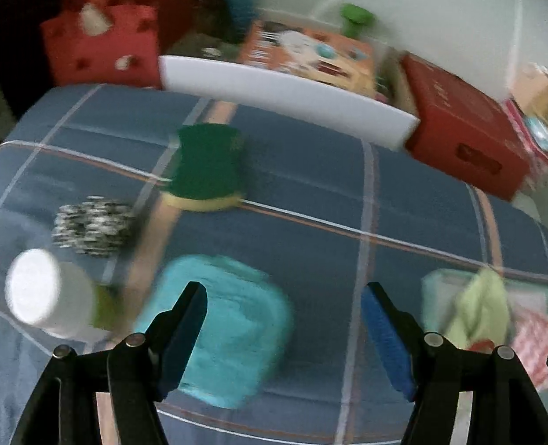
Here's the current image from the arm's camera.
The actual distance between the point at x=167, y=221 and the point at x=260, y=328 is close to 15.6cm.
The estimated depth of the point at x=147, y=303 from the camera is 21.1cm.
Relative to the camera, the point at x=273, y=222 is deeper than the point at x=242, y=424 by 9.2cm.
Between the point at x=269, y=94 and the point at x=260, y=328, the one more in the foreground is the point at x=260, y=328.
